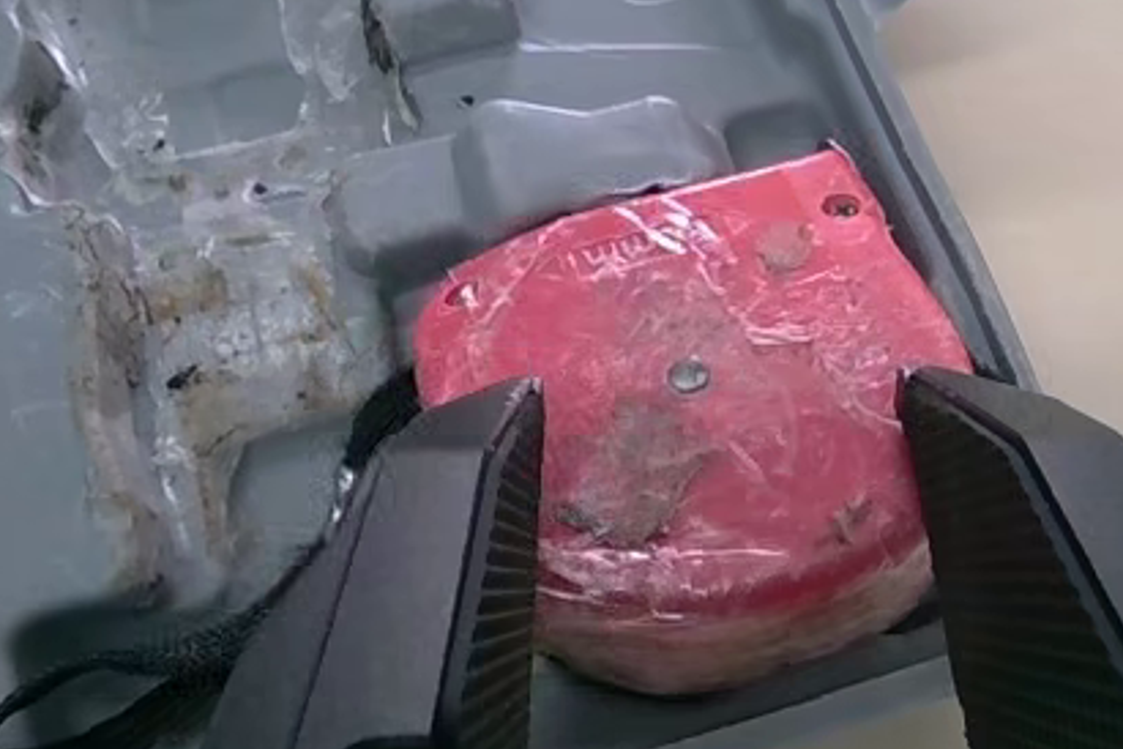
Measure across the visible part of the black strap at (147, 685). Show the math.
Physical span ≈ 1.0 cm
Endpoints: (128, 648), (172, 733)
Apparent span = √((172 − 128)² + (733 − 648)²) = 96 px
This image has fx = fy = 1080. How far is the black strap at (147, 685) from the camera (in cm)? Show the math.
Depth = focal length × physical span ÷ apparent span = 1080 × 1.0 ÷ 96 = 11.2 cm
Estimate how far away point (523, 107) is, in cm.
14.5
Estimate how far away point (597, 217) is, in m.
0.128
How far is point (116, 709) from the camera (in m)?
0.117
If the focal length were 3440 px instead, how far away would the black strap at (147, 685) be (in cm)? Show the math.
Depth = focal length × physical span ÷ apparent span = 3440 × 1.0 ÷ 96 = 35.8 cm
